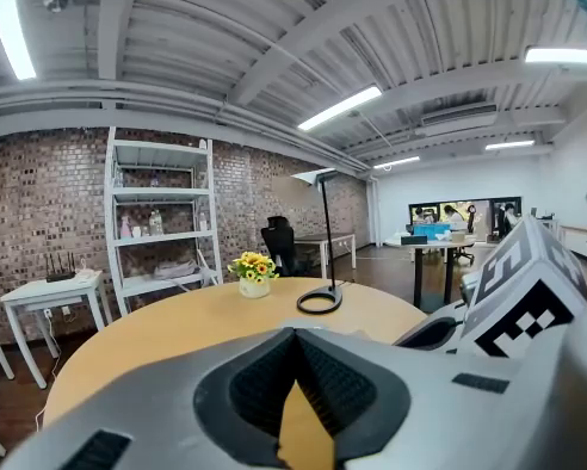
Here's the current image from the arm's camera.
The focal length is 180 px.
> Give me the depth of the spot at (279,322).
about 0.50 meters
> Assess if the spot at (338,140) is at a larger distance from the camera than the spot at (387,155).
no
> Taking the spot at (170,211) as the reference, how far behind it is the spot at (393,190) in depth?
about 3.63 meters
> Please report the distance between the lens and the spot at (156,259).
about 1.85 meters
